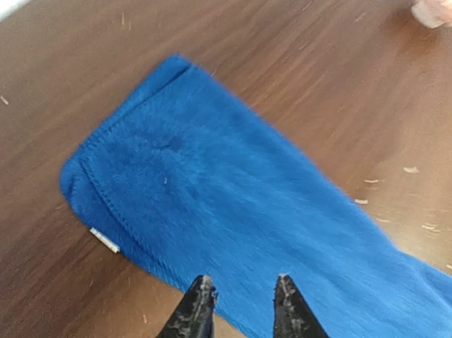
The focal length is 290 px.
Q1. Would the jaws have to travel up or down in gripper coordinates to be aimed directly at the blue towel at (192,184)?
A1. down

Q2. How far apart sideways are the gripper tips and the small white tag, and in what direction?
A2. 3.7 inches to the left

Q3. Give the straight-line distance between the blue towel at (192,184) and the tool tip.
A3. ~5.1 inches

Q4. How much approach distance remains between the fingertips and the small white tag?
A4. ~2.9 inches

